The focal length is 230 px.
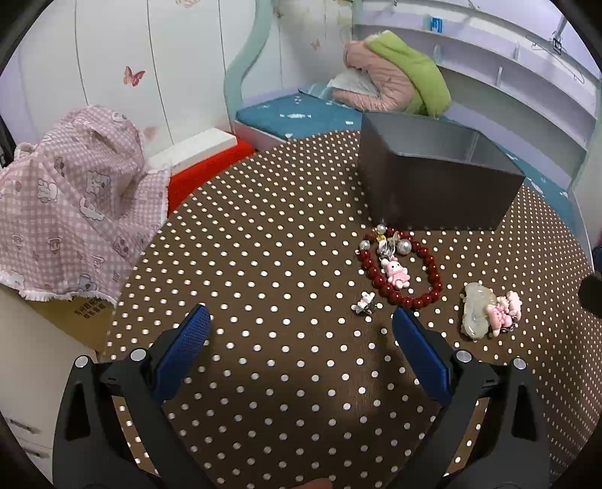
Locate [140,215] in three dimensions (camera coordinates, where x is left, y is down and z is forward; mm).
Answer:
(690, -115, 813)

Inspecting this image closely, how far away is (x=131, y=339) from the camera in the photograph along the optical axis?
0.388 ft

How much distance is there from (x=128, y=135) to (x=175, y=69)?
496 mm

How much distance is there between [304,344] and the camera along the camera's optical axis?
0.122 metres

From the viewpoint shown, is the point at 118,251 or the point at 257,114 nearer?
the point at 118,251

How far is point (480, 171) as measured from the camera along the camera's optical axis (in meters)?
0.127

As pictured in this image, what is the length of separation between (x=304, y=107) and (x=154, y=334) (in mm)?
1387

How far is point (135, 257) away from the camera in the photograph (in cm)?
56.9

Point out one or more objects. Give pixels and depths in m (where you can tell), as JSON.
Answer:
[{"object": "brown polka-dot cloth", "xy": [263, 263], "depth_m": 0.161}, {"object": "dark grey open box", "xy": [437, 181], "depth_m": 0.139}, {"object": "red bead bracelet", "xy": [425, 297]}, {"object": "pink checked cloth", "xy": [75, 203]}, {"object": "pink bunny charm", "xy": [395, 274], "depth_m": 0.145}, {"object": "small white earring", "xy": [365, 304], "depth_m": 0.125}]

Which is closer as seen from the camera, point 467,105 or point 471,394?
point 471,394

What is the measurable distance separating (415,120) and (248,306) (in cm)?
22.3

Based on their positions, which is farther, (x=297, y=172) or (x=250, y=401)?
(x=297, y=172)

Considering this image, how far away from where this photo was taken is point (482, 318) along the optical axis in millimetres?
111

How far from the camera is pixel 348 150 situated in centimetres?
26.8

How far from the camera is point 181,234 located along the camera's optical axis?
184 mm

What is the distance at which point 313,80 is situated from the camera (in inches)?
55.73

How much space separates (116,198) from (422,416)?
0.960 metres

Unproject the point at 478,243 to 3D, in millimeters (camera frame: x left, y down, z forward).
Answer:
(-160, 1, 164)
